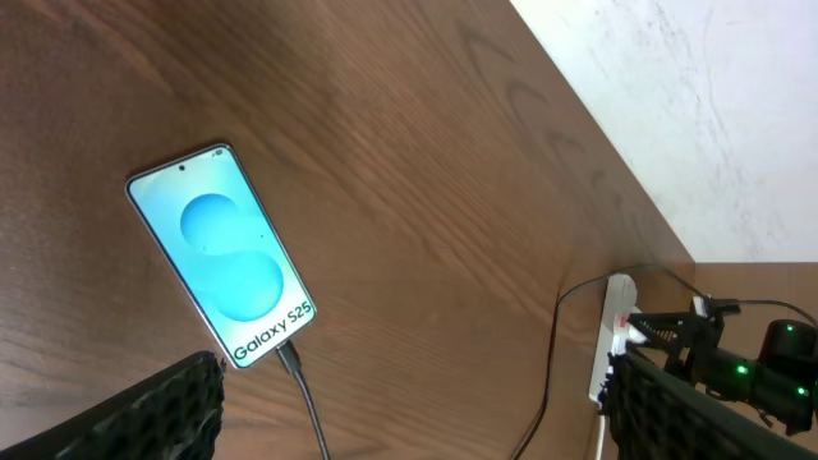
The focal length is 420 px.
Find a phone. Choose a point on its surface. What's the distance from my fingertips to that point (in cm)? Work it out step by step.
Where the fingertips would meet: at (408, 377), depth ≈ 9.5 cm
Phone: at (194, 199), depth ≈ 26.6 cm
Forward = object depth − fingertip depth = 26.6 − 9.5 = 17.1 cm
Right of the fingertips ≈ -13.9 cm
Down from the fingertips ≈ -5.4 cm
Total distance = √(forward² + right² + down²) = √(17.1² + (-13.9)² + (-5.4)²) = 22.7 cm
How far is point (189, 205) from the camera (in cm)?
26.4
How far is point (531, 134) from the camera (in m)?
0.546
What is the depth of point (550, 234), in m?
0.569
